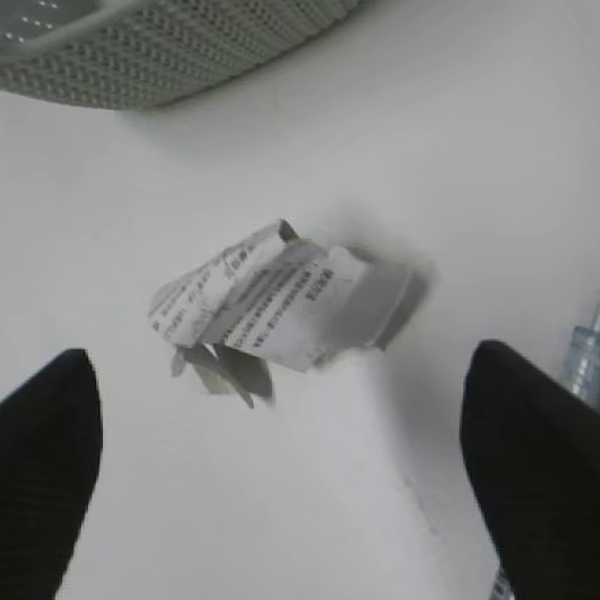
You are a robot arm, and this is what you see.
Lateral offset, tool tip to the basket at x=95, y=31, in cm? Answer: left: 4.3 centimetres
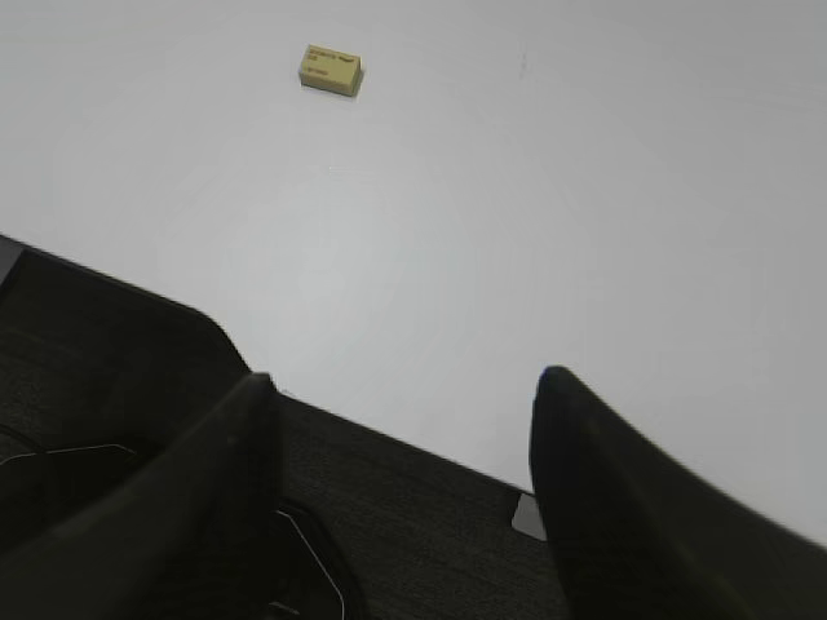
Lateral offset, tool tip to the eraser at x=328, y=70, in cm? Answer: left: 4.1 centimetres
